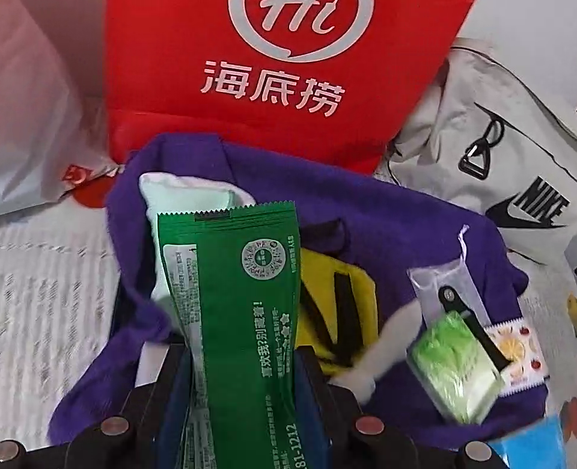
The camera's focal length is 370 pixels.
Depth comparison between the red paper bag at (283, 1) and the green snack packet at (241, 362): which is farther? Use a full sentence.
Ranking the red paper bag at (283, 1) and the green snack packet at (241, 362) by depth, the farther comes out as the red paper bag.
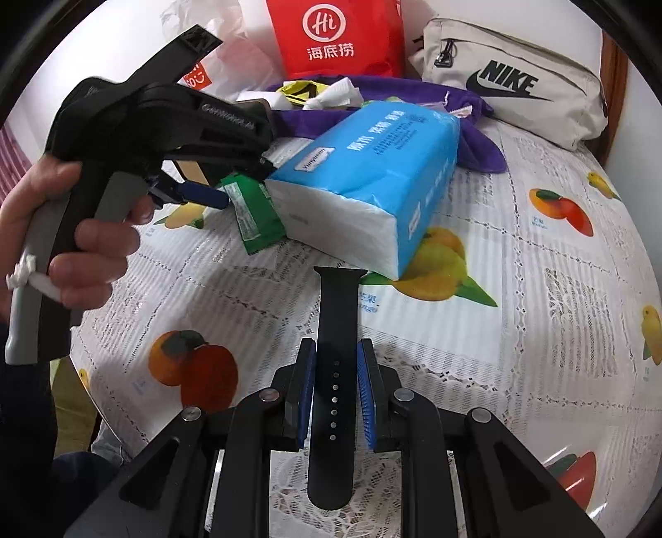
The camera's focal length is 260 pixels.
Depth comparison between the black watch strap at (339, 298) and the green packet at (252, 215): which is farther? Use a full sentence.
Ranking the black watch strap at (339, 298) and the green packet at (252, 215) by depth, the farther comes out as the green packet.
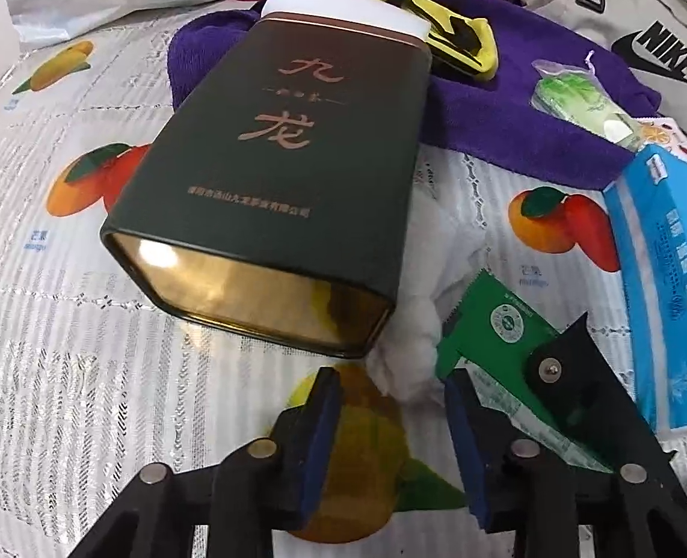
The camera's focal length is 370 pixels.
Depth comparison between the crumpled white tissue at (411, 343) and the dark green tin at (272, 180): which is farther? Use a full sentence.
Ranking the crumpled white tissue at (411, 343) and the dark green tin at (272, 180) by depth, the farther comes out as the crumpled white tissue.
